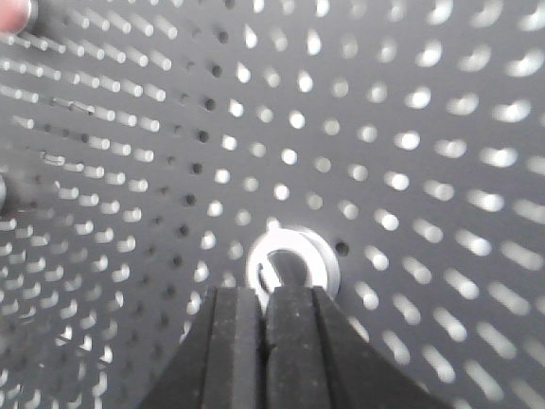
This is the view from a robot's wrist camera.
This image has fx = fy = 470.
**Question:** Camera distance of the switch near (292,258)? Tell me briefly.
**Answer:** Estimated at 7.9 inches.

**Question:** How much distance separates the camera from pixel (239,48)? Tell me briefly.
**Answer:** That's 8.7 inches.

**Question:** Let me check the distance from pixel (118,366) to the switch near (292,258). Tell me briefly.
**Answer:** Straight line: 5.1 inches.

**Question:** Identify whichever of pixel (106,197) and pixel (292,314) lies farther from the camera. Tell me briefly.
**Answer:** I'd go with pixel (106,197).

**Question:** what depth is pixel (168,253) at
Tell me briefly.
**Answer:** Approximately 9.6 inches.

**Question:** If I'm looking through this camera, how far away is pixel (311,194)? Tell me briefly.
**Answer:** It's 8.2 inches away.

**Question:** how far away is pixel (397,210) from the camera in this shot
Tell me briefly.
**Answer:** I'd estimate 7.6 inches.

